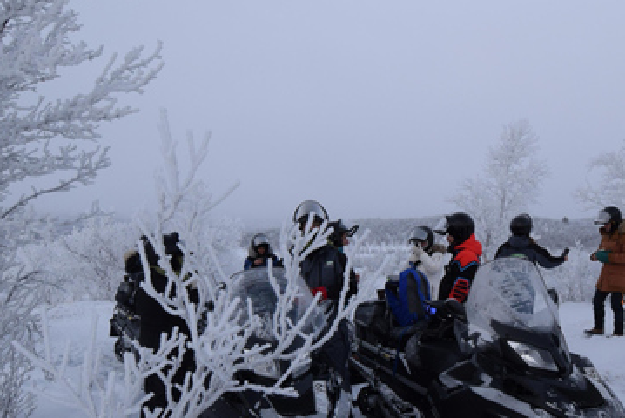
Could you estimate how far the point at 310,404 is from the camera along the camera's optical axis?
3.59 meters

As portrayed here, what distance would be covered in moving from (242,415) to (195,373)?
59.4 inches

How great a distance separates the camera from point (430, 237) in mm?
5657

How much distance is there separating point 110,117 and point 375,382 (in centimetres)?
318

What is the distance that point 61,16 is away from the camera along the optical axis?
4.57 m

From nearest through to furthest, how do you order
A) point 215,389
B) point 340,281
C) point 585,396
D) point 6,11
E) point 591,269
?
point 215,389 → point 585,396 → point 6,11 → point 340,281 → point 591,269

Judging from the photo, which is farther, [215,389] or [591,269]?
[591,269]

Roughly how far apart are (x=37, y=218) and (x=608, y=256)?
25.1ft

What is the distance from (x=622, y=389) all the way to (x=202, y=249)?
16.3 ft

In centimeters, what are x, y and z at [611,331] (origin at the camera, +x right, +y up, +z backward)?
(538, -216, -894)

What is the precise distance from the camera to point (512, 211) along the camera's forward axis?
58.9 ft

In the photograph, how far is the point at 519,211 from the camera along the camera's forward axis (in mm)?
18017

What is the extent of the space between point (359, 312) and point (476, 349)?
7.93 feet

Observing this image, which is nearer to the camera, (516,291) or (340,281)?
(516,291)

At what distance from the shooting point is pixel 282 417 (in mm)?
3503

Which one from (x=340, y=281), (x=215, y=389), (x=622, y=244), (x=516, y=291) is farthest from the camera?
(x=622, y=244)

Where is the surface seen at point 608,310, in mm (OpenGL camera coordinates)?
(8153, -2746, -13801)

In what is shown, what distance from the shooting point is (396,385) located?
187 inches

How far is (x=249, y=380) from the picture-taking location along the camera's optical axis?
12.5ft

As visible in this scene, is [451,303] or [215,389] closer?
[215,389]

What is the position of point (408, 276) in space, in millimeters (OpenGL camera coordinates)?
(929, -641, -5133)

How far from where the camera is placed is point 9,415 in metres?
4.92

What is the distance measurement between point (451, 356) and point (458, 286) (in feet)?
3.88
